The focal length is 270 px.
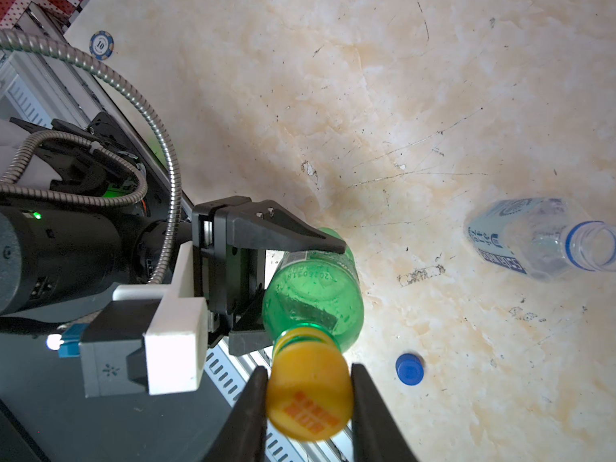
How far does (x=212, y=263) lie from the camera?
183mm

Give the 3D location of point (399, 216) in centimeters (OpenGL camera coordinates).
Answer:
(11.6, 1.7, -34.2)

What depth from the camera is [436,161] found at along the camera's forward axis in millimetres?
333

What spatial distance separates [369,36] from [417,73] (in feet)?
0.25

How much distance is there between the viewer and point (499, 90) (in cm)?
31.9

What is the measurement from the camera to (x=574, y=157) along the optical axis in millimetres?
307

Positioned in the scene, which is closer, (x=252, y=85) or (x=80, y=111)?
(x=252, y=85)

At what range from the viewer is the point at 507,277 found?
1.054 feet

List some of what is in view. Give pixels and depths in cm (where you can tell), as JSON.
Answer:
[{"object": "green bottle", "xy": [314, 298], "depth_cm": 14.6}, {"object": "clear bottle", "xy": [540, 240]}, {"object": "blue cap", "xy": [410, 369], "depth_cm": 33.3}, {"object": "yellow-orange cap", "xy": [310, 404], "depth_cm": 8.1}]

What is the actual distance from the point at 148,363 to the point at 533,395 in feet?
1.36

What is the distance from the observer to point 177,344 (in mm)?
115

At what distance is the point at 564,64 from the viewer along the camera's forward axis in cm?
30.7

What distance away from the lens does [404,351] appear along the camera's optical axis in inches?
13.55

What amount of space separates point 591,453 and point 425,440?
0.18 m

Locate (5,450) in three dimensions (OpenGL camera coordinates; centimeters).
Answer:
(-49.5, -33.4, -44.7)

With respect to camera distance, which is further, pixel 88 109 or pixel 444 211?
pixel 88 109

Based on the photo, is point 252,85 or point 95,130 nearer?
point 252,85

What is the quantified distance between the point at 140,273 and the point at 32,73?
18.23 inches
